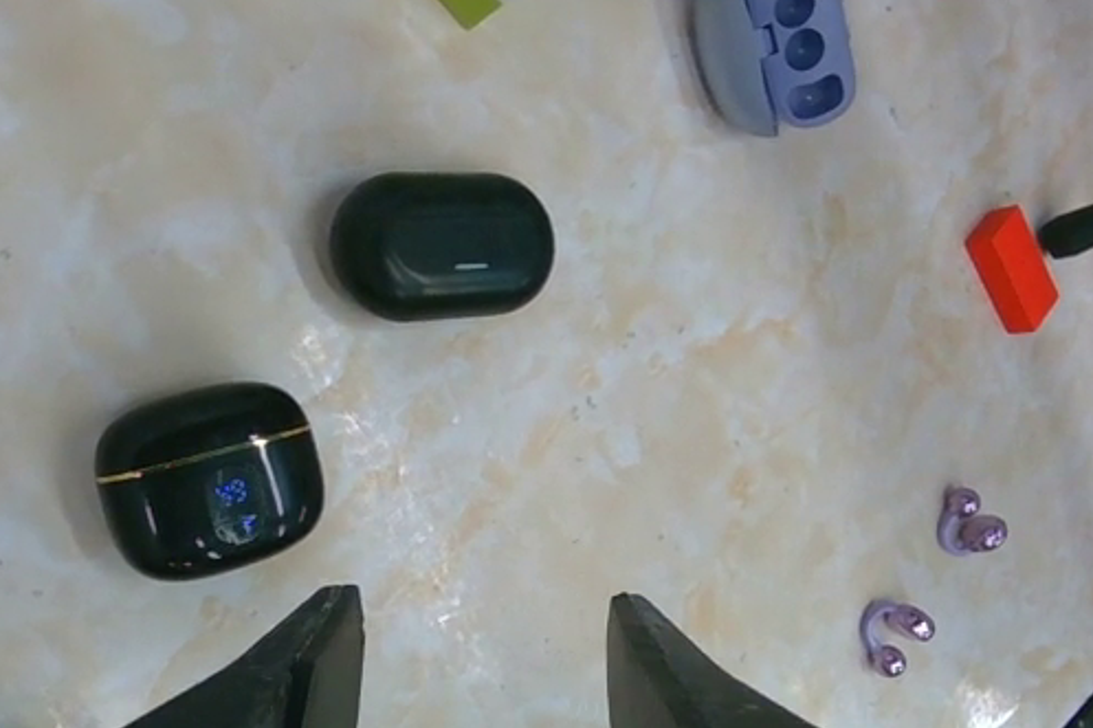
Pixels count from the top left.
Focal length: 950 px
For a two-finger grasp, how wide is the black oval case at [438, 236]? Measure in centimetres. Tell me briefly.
The black oval case at [438, 236] is approximately 3.8 cm in width.
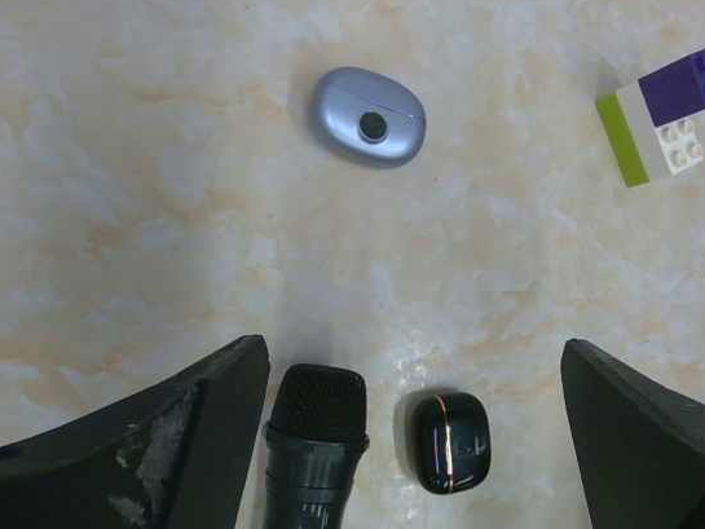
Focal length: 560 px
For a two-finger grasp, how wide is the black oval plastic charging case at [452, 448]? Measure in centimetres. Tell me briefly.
The black oval plastic charging case at [452, 448] is approximately 4.2 cm in width.
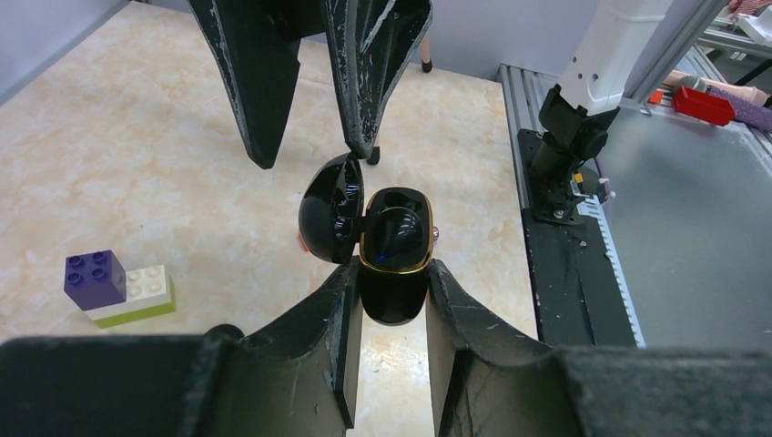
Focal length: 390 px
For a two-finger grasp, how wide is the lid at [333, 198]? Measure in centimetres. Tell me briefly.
The lid at [333, 198] is approximately 2.0 cm in width.
